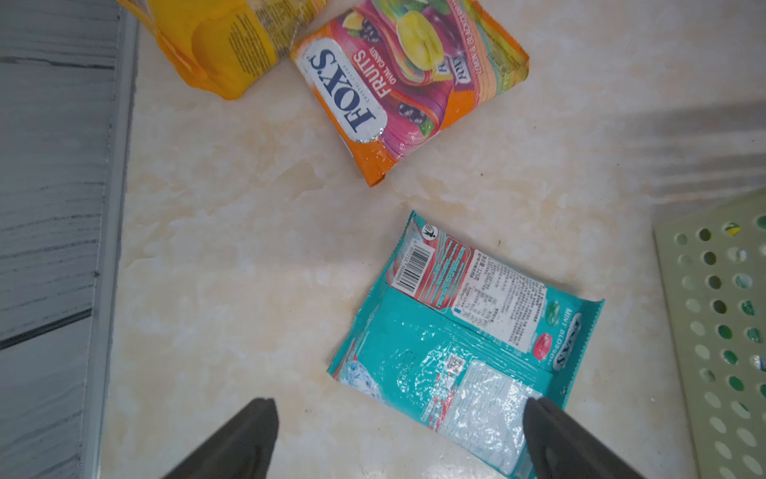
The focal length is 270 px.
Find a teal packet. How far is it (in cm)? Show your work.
Pixel: (466, 338)
Endpoints: (366, 299), (568, 394)
Size in the image = √((568 - 366)² + (394 - 299)²) = 223 px
Actual size ≈ 15.2 cm
Distance from the camera = focal length × actual size / size in the image = 270 × 15.2 / 223 = 18.4 cm
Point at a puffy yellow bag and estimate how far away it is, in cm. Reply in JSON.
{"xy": [222, 40], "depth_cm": 19.3}
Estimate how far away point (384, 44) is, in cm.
21.5
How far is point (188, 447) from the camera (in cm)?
20.5
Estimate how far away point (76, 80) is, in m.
0.26
